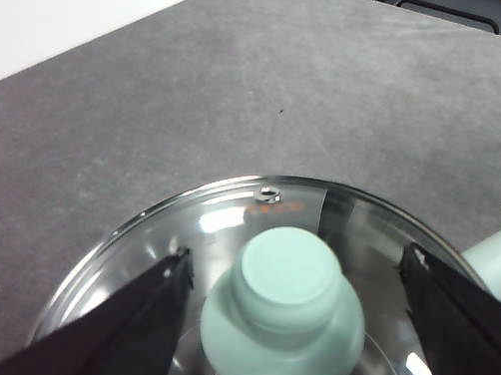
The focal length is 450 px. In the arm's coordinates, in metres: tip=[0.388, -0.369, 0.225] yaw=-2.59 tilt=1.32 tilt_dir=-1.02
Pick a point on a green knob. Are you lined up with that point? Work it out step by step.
Green knob: pixel (283, 305)
Where the gripper would land if it went straight down: (302, 265)
Error right in the picture ≈ -0.005 m
Error up in the picture ≈ -0.011 m
Picture right, in the arm's axes = (cos(yaw), sin(yaw)) = (cos(-2.59), sin(-2.59)) = (-0.852, -0.524)
Picture up, in the arm's axes = (-sin(yaw), cos(yaw)) = (0.524, -0.852)
Move = error right × picture right + error up × picture up = -0.005 × (-0.852, -0.524) + (-0.011) × (0.524, -0.852) = (-0.002, 0.012) m
Target = tip + move = (0.388, -0.369) + (-0.002, 0.012) = (0.386, -0.357) m
Distance to move = √((-0.002)² + 0.012²) = 0.012 m
Lined up (within 0.02 m)? 0.012 < 0.02, so yes
